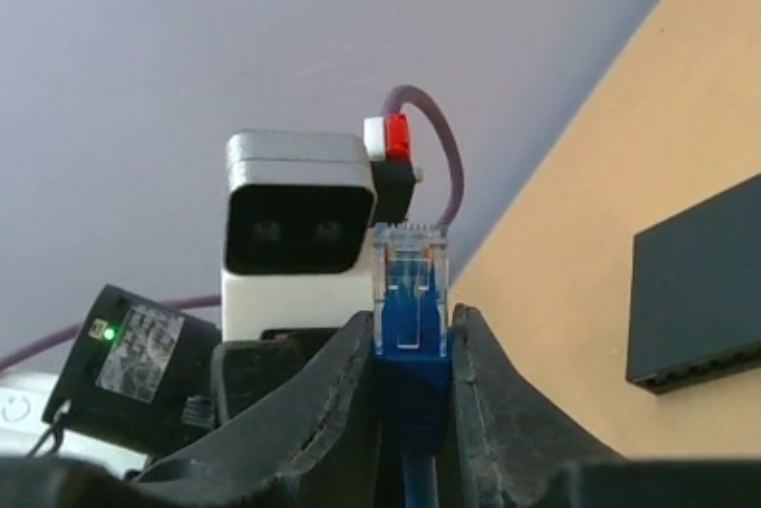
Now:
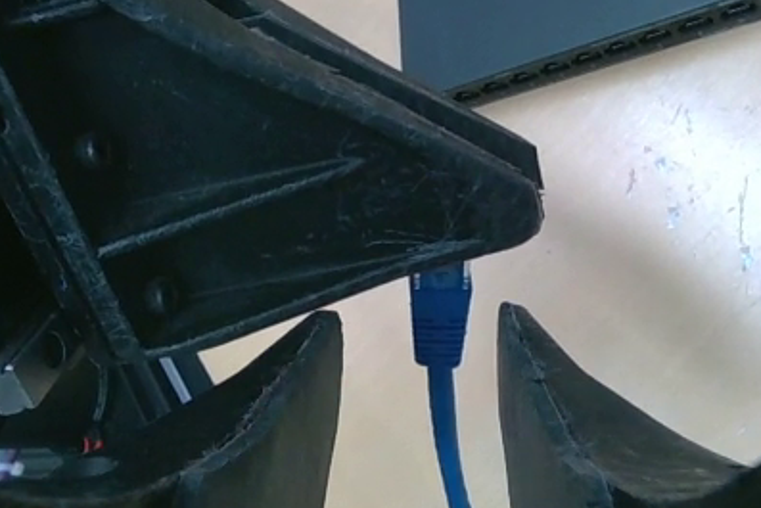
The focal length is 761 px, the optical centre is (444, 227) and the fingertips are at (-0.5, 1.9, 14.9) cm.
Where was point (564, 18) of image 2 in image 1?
[749, 316]
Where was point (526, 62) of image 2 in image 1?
[718, 351]
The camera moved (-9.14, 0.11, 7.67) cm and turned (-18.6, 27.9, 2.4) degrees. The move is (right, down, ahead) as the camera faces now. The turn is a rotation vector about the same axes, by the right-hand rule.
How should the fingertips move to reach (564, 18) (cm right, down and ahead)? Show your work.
Match in image 1: (749, 316)
Lens distortion: small
With the camera's turn undone = (749, 316) rotated by (18.6, -27.9, -2.4) degrees = (360, 59)
Parallax in x = 360 - 564 = -204 px
Pixels from centre = 360 - 444 = -84 px
Depth = (focal length × move right - pixels from centre × move ahead) / parallax = (761 × (-9.14) - (-84) × 7.67) / (-204) = (-6955.54 - (-644.28)) / (-204) = -6311.26 / (-204) = 30.9 cm
Right of the camera = (x - centre x) × depth / focal length = (564 - 444) × 30.9 / 761 = 4.9 cm
Down from the camera = (y - centre y) × depth / focal length = (18 - 227) × 30.9 / 761 = -8.5 cm
From the fingertips = (right, down, depth) - fingertips = (4.9, -8.5, 30.9) - (-0.5, 1.9, 14.9) = (5.4, -10.4, 16.0) cm
Between the fingers? no
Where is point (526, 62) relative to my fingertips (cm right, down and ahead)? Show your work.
Match in image 1: (718, 351)
Lens distortion: small
With the camera's turn undone = (718, 351) rotated by (18.6, -27.9, -2.4) degrees = (332, 94)
Parallax in x = 332 - 526 = -194 px
Pixels from centre = 332 - 444 = -112 px
Depth = (focal length × move right - pixels from centre × move ahead) / parallax = (761 × (-9.14) - (-112) × 7.67) / (-194) = (-6955.54 - (-859.04)) / (-194) = -6096.5 / (-194) = 31.4 cm
Right of the camera = (x - centre x) × depth / focal length = (526 - 444) × 31.4 / 761 = 3.4 cm
Down from the camera = (y - centre y) × depth / focal length = (62 - 227) × 31.4 / 761 = -6.8 cm
From the fingertips = (right, down, depth) - fingertips = (3.4, -6.8, 31.4) - (-0.5, 1.9, 14.9) = (3.9, -8.7, 16.5) cm
Between the fingers? no
